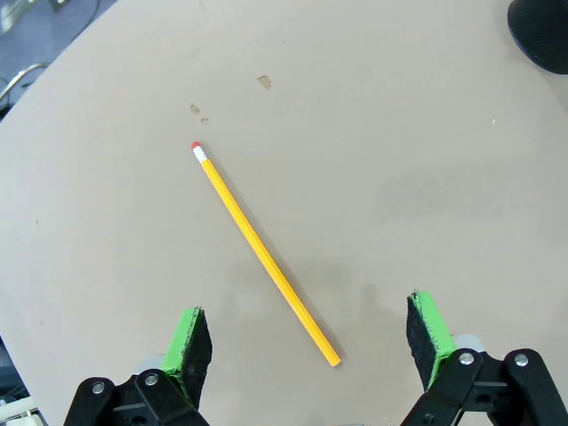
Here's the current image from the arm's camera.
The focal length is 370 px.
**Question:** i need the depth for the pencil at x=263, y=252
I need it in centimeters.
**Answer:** It's about 24.7 centimetres away.

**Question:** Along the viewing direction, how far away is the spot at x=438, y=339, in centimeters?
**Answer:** Approximately 10.8 centimetres.

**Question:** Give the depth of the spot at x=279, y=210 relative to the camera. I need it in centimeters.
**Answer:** The depth is 25.3 centimetres.

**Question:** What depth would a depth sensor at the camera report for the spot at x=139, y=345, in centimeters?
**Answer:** About 26.4 centimetres.

